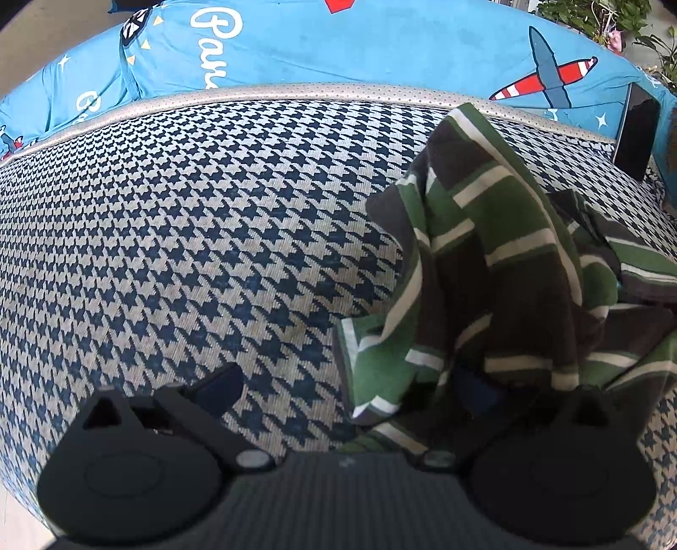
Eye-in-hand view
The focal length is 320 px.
Of pixel x=217, y=247 and pixel x=580, y=406, which sits deeper in the scene?
=> Pixel x=217, y=247
Tell me: pixel x=105, y=263 or pixel x=183, y=352, which is nearer the camera?
=> Pixel x=183, y=352
What's the distance to pixel x=471, y=37 from the camera position? No need to be exact.
=> Around 287mm
How far off is pixel x=580, y=406 from pixel x=471, y=37? No need to be exact.
=> Around 438mm
How far is pixel x=217, y=247 located from pixel x=105, y=263? No need to be exact.
=> Around 113mm
Which of pixel x=248, y=243 and pixel x=391, y=37 is the camera farther from?
=> Pixel x=391, y=37
how far between pixel x=248, y=243 and pixel x=183, y=352
No need to be exact.
=> Around 92mm
